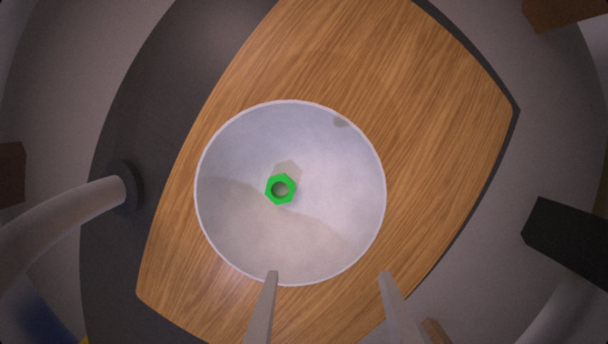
the bowl at <318, 207> distance from lens: 261 millimetres
camera-to-nut at <275, 196> distance: 247 millimetres
pixel <258, 230> distance to camera: 251 millimetres
nearer to lens (pixel <391, 84> / pixel <527, 105>): pixel <391, 84>
sensor-to-pixel <376, 47> distance: 237 millimetres
d_depth(pixel <472, 197>, pixel <204, 12>): 49 millimetres
pixel <163, 215> depth estimate: 265 millimetres
